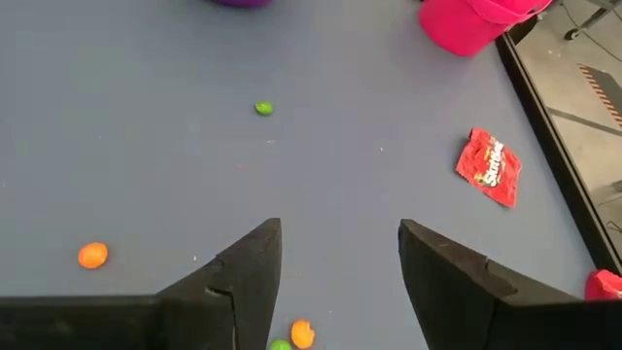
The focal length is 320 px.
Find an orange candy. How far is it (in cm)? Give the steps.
Pixel: (93, 252)
Endpoints: (92, 242), (92, 268)
Size in the image = 268 − 242 = 26 px
Actual size ≈ 1.5 cm
Depth = focal length × actual size ÷ size in the image = 320 × 1.5 ÷ 26 = 18.5 cm
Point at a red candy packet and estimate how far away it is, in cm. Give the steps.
Pixel: (489, 165)
Endpoints: (464, 148), (516, 182)
Size in the image = √((516 − 464)² + (182 − 148)²) = 62 px
Actual size ≈ 7.2 cm
Depth = focal length × actual size ÷ size in the image = 320 × 7.2 ÷ 62 = 37.2 cm
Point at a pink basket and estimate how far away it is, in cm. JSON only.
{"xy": [463, 23], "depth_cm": 41.7}
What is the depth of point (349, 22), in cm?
39.3
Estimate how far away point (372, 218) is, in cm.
26.6
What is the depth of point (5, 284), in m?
0.16
